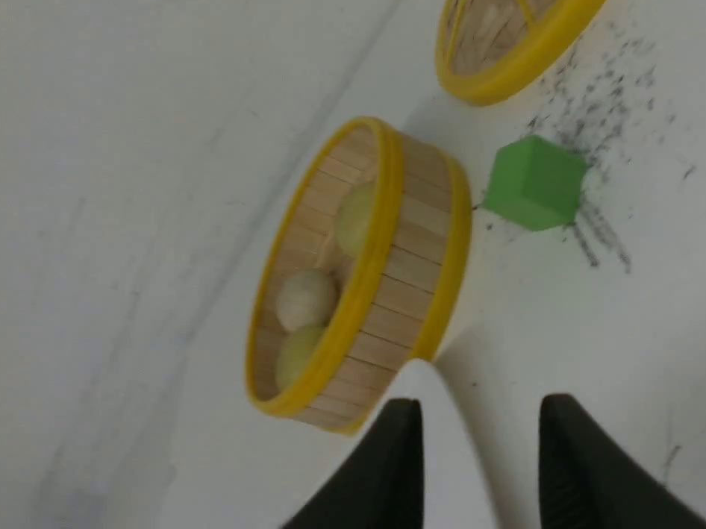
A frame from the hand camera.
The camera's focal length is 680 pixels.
Which is further into the scene, the green cube located at [537, 169] or the basket located at [398, 283]? Tell me briefly.
Answer: I think the basket.
What's the minimum gripper opening that fits around the green cube located at [537, 169]? Tell me briefly.
Answer: Around 0.046 metres across.
